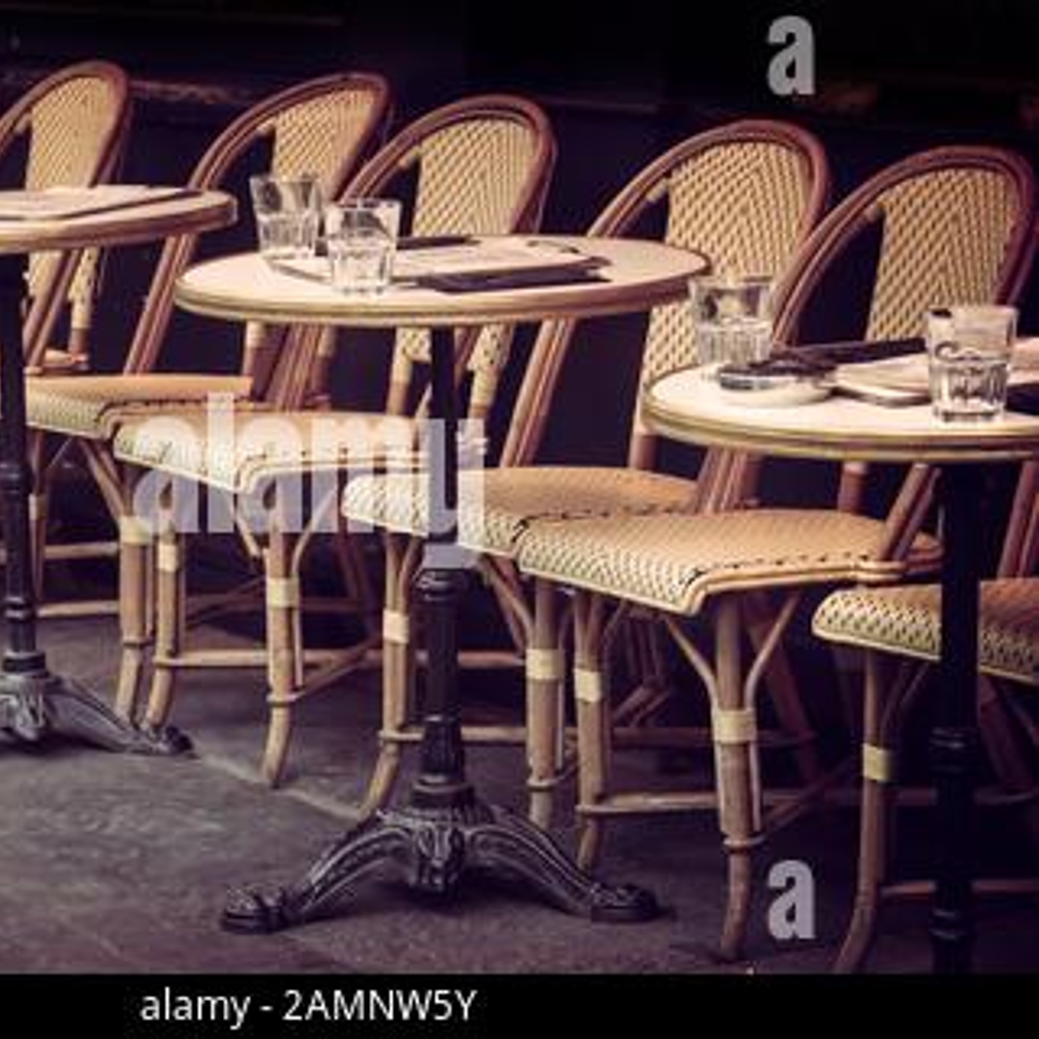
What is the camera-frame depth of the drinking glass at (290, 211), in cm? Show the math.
Opposite edges: (285, 174), (285, 258)
Actual span across the view ~ 12.6 cm
Span in pixels = 258 - 174 = 84 px
Focal length ~ 3160 px
Distance from the camera = focal length * actual span / span in pixels = 3160 * 12.6 / 84 = 474.0 cm
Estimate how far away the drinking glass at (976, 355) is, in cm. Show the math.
Opposite edges: (970, 304), (970, 420)
Actual span across the view ~ 13.3 cm
Span in pixels = 420 - 304 = 116 px
Distance from the camera = focal length * actual span / span in pixels = 3160 * 13.3 / 116 = 362.3 cm
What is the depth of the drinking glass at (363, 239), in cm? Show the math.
Opposite edges: (363, 198), (363, 292)
Actual span across the view ~ 13.1 cm
Span in pixels = 292 - 198 = 94 px
Distance from the camera = focal length * actual span / span in pixels = 3160 * 13.1 / 94 = 440.4 cm
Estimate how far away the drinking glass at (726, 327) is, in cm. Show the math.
Opposite edges: (728, 273), (728, 367)
Actual span across the view ~ 11.8 cm
Span in pixels = 367 - 273 = 94 px
Distance from the camera = focal length * actual span / span in pixels = 3160 * 11.8 / 94 = 396.7 cm
